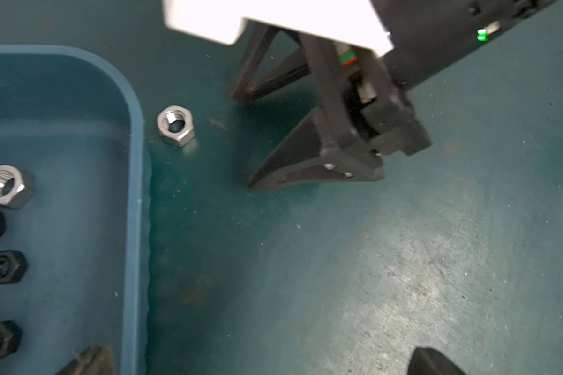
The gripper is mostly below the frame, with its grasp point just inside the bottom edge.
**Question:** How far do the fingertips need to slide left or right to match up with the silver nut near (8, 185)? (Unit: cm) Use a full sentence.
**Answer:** The lateral move that lines the hand up with the silver nut near (8, 185) is 16.1 centimeters to the left.

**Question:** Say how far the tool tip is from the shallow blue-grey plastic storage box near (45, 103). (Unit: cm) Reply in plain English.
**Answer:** Straight-line range from the fingertips to the shallow blue-grey plastic storage box: 19.8 centimeters.

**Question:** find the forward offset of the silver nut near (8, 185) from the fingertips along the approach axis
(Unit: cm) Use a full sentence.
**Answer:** In the gripper's forward direction, the gap from the tips to the silver nut near (8, 185) measures 11.8 centimeters.

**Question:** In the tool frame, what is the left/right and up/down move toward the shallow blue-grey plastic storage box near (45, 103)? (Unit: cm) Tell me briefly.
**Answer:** You'd move 13.6 centimeters to the left and 4.3 centimeters up.

